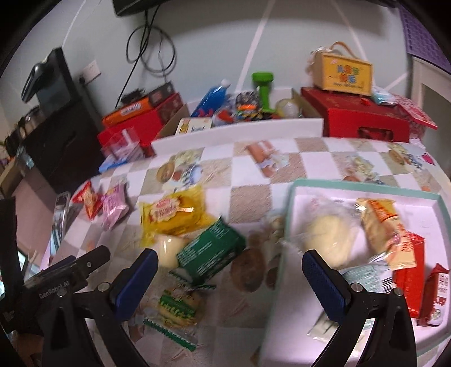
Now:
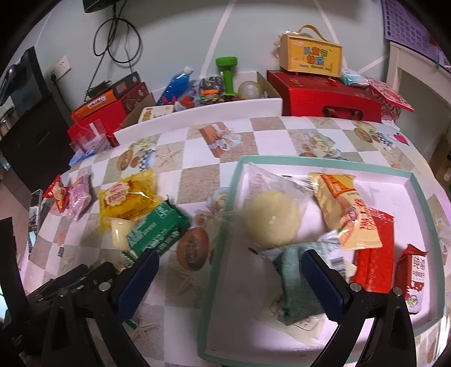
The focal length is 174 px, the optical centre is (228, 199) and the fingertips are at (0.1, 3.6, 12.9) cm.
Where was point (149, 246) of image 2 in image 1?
[204, 266]
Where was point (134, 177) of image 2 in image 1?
[183, 193]
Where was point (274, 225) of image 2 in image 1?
[333, 249]
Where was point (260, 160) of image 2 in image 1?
[313, 184]
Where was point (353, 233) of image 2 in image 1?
[396, 255]
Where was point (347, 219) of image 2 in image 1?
[391, 242]
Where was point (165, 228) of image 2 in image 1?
[223, 249]
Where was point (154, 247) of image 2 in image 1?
[210, 268]
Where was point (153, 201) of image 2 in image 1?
[202, 219]
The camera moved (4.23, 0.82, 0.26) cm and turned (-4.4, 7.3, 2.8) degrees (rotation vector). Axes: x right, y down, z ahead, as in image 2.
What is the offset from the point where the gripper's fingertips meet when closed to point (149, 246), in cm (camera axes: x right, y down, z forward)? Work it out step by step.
Same point in image 1: (204, 266)
Lens distortion: too large to triangulate
Depth by eye ~ 17.0 cm
Right of the camera ~ -8.6 cm
Down from the camera ~ 5.1 cm
Offset = (right, down, depth) - fingertips = (-8.6, 5.1, 17.0) - (0.1, 3.6, 12.9) = (-8.7, 1.5, 4.1) cm
Between the fingers? no
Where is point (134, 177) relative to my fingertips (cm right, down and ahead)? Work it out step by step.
Same point in image 1: (183, 193)
Lens distortion: too large to triangulate
Depth by eye ~ 21.4 cm
Right of the camera ~ -13.1 cm
Down from the camera ~ -3.0 cm
Offset = (right, down, depth) - fingertips = (-13.1, -3.0, 21.4) - (0.1, 3.6, 12.9) = (-13.2, -6.6, 8.5) cm
Between the fingers? no
